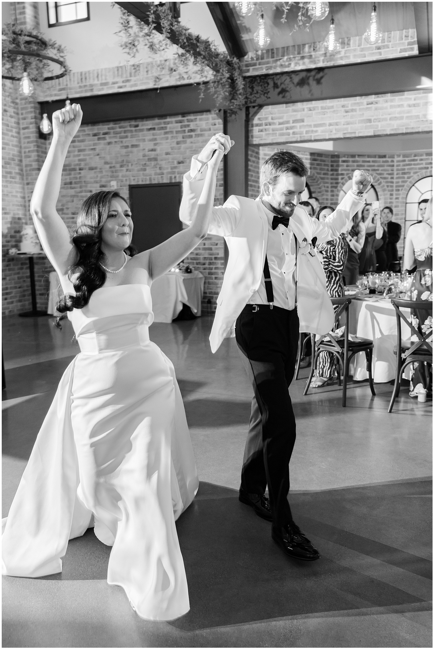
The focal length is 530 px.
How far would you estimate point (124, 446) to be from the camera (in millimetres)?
2076

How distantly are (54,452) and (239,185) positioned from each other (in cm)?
750

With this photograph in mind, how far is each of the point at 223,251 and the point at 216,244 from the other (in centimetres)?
21

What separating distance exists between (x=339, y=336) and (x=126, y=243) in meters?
3.17

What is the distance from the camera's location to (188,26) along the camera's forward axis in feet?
27.1

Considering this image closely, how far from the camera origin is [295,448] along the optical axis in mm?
3608

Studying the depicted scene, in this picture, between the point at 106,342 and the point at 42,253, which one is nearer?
the point at 106,342

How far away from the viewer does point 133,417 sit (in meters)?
2.07

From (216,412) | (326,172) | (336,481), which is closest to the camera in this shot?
(336,481)

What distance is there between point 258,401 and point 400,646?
1.08 metres

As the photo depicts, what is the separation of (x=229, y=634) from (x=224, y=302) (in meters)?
1.34

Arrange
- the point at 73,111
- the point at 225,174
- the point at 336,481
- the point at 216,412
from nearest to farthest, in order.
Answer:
the point at 73,111, the point at 336,481, the point at 216,412, the point at 225,174

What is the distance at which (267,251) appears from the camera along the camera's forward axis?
247cm

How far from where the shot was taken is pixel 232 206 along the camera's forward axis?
247cm

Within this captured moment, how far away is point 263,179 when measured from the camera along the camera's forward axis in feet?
8.28

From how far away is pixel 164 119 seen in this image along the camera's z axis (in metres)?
9.73

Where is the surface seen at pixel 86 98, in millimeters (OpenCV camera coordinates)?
(-2495, -4294, 10077)

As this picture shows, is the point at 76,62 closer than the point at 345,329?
No

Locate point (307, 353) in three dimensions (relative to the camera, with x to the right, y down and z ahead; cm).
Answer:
(103, 34, 603)

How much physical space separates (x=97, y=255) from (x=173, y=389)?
2.03ft

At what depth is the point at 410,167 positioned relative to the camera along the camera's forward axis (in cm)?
1283

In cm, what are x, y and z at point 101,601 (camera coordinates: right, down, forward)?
(-45, 109, 208)

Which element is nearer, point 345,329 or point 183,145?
point 345,329
